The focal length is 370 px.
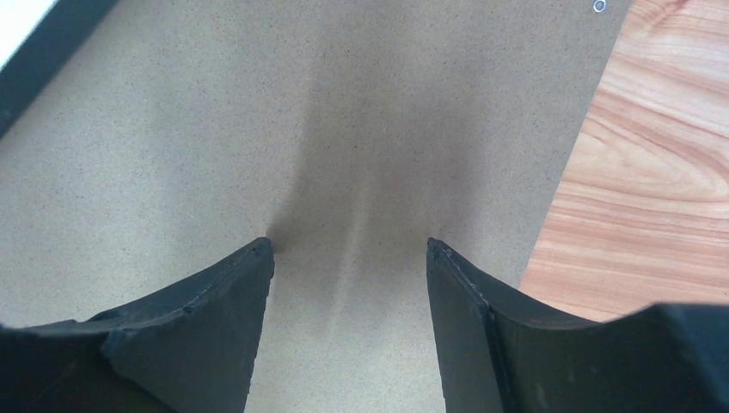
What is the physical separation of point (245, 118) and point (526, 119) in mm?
108

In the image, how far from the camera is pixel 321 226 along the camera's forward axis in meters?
0.152

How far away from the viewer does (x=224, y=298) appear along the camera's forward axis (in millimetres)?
98

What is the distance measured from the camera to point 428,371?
17.7cm

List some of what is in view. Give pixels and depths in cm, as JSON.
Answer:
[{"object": "brown backing board", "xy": [257, 130], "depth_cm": 13.9}]

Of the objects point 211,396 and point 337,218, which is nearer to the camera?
point 211,396

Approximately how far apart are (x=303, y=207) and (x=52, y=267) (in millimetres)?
109

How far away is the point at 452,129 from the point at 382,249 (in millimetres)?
56

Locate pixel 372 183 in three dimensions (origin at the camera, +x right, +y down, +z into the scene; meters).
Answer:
(0.005, -0.008, 0.147)

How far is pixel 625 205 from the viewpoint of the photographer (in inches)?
6.17

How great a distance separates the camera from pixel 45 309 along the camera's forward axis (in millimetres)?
158

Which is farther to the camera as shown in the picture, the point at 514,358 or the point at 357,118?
the point at 357,118

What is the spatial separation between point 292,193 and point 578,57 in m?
0.121

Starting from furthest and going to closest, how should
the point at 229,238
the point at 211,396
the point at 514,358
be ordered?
1. the point at 229,238
2. the point at 211,396
3. the point at 514,358

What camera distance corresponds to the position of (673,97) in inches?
5.68

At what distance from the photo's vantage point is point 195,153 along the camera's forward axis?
14.1 centimetres

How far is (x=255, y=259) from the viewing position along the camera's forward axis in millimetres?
124

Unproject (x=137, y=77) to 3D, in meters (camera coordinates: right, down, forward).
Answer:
(-0.081, -0.046, 0.132)
